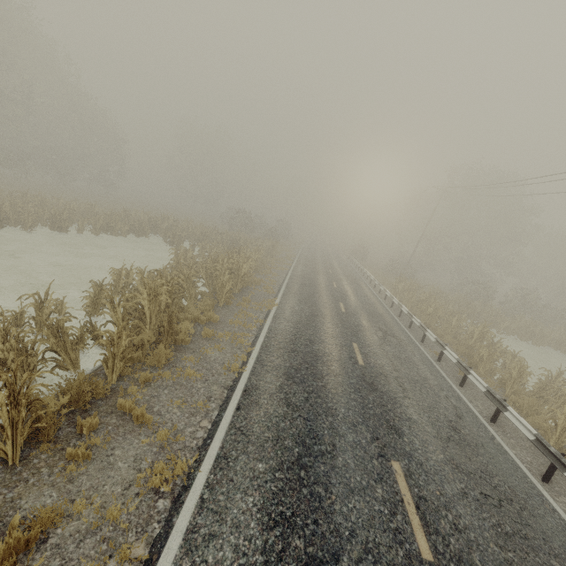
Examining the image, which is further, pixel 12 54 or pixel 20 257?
pixel 12 54

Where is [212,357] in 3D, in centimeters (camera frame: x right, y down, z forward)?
(-210, 223, 845)

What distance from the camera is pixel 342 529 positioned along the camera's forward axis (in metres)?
4.33

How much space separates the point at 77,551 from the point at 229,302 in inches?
382

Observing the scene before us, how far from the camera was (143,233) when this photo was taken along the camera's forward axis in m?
23.3

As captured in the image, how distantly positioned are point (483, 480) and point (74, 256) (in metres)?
20.2

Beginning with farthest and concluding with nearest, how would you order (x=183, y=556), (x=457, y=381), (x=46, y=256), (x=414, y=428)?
(x=46, y=256), (x=457, y=381), (x=414, y=428), (x=183, y=556)

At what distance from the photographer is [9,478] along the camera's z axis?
4098 millimetres

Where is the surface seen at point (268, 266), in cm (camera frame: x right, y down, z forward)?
(-113, -127, 2191)

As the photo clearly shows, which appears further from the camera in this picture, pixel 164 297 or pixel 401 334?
pixel 401 334

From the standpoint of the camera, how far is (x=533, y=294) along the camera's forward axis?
28234 millimetres

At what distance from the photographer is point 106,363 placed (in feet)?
21.9

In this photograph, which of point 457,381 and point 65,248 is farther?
point 65,248

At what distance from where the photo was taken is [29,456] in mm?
4461

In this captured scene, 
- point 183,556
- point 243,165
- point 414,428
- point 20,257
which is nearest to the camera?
point 183,556

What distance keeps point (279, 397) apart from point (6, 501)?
491cm

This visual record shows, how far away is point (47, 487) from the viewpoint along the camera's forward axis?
13.5 ft

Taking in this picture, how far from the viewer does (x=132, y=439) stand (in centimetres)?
520

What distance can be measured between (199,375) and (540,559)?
7.36 meters

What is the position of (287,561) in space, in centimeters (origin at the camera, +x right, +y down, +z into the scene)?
(6, 372, 378)

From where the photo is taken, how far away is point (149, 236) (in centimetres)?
2334
